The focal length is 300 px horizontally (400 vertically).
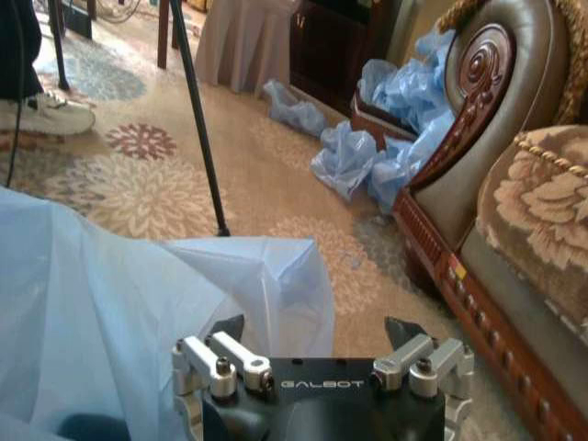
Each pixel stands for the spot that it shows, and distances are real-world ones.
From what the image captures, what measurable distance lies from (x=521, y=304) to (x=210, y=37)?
1.48m

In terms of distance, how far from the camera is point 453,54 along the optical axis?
78.0 cm

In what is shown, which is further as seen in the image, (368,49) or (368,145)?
(368,49)

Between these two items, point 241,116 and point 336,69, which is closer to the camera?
point 241,116

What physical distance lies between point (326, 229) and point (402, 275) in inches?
10.07

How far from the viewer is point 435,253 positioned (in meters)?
0.78

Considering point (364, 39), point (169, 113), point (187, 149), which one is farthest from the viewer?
point (364, 39)

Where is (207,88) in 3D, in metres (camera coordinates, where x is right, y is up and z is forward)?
(-0.443, 0.511, 1.476)

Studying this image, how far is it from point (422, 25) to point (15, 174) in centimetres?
212.8

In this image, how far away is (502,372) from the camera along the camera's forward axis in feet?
1.92

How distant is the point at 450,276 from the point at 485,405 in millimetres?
221

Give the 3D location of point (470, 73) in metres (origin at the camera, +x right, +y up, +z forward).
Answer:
(0.422, 0.277, 0.718)

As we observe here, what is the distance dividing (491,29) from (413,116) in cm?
59.4

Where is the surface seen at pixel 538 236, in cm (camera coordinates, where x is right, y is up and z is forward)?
(39.4, -1.2, 48.2)

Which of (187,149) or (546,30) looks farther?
(187,149)

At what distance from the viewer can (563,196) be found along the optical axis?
46.4cm

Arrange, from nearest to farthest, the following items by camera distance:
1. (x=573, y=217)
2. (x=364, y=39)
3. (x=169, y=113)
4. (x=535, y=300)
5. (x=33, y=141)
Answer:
(x=573, y=217) → (x=535, y=300) → (x=33, y=141) → (x=169, y=113) → (x=364, y=39)

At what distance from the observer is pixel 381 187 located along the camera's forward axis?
1.10 m

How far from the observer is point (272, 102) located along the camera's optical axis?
1.47 metres

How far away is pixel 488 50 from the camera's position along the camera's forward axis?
2.244 ft

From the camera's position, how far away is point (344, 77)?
2.04 meters

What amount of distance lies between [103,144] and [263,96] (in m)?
0.91

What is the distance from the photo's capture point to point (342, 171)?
114.2cm
